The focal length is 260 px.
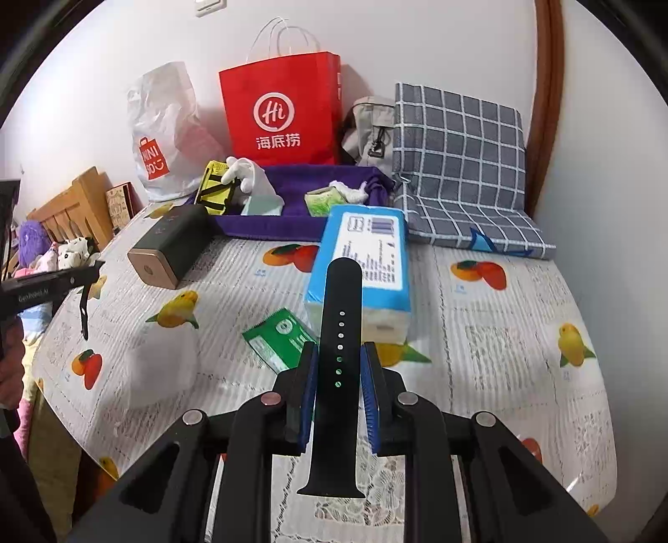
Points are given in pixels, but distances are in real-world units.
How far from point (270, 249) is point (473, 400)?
0.30m

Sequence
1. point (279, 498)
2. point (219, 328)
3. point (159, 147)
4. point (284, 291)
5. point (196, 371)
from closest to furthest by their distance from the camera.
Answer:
1. point (279, 498)
2. point (196, 371)
3. point (219, 328)
4. point (284, 291)
5. point (159, 147)

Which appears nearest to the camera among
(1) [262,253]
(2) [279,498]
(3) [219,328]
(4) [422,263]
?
(2) [279,498]

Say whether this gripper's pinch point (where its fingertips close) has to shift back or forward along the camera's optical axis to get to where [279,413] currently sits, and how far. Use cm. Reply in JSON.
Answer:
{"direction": "back", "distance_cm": 5.5}

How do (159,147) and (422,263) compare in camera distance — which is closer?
(422,263)

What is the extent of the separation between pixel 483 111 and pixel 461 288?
0.35m

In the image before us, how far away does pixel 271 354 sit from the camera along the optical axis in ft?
0.76

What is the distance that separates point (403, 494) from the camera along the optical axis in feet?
0.46

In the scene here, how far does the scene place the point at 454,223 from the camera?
1.113 ft

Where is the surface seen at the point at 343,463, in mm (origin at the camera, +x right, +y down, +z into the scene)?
(2, 73, 86)

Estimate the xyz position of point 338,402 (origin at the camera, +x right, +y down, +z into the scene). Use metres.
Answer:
(0.000, 0.053, 0.107)

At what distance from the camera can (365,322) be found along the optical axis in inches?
8.52

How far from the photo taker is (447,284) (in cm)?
28.9

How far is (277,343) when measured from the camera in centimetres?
24.1

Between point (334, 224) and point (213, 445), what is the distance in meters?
0.25

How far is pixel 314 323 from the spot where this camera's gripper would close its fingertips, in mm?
101

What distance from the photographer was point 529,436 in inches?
6.05

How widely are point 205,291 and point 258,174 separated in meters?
0.20

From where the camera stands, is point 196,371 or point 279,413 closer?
point 279,413

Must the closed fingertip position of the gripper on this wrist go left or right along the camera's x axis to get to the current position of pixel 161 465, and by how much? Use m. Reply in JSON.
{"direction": "left", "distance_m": 0.050}

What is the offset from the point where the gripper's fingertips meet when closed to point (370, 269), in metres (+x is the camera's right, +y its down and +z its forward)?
(0.027, -0.050, 0.099)

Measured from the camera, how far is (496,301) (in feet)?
0.88

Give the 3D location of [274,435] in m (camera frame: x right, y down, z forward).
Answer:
(-0.020, 0.046, 0.067)

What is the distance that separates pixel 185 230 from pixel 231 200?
115 mm

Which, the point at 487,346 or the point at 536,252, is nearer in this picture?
the point at 487,346

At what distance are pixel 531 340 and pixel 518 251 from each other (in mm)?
154

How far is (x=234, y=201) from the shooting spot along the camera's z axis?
1.295 ft
